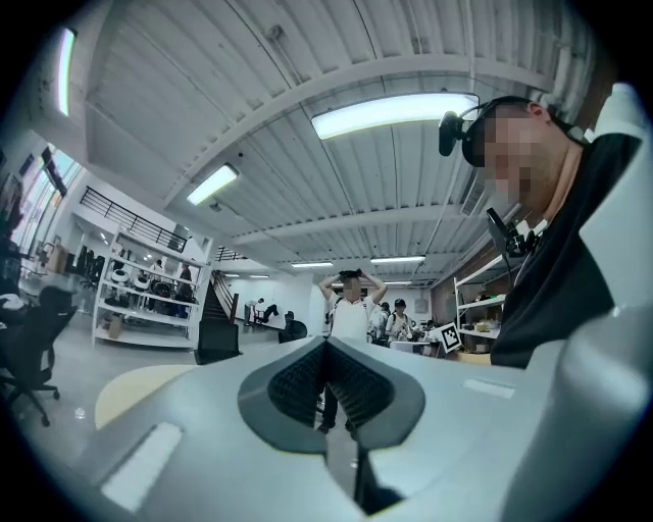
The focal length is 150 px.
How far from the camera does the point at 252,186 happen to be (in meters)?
2.071

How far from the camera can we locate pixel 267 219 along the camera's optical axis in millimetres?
2965

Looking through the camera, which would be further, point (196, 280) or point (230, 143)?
point (196, 280)

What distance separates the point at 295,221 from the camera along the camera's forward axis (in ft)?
9.717

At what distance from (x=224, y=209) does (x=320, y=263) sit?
254.8 cm

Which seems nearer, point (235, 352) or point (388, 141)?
point (388, 141)

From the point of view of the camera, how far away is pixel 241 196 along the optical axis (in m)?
2.299

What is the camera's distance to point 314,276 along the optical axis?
201.78 inches

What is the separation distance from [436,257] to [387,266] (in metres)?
1.431

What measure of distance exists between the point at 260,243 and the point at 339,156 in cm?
323.7

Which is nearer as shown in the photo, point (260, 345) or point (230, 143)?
point (230, 143)

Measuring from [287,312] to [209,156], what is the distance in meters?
4.719

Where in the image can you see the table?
(133,393)

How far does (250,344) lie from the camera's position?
4.326 m

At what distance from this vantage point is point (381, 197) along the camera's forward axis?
2.080 m

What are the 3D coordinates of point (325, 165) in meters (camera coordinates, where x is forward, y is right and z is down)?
(1.685, 0.014, -1.135)

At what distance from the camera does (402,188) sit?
6.061 feet

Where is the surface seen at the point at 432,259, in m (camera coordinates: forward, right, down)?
(3.794, 2.994, -0.005)
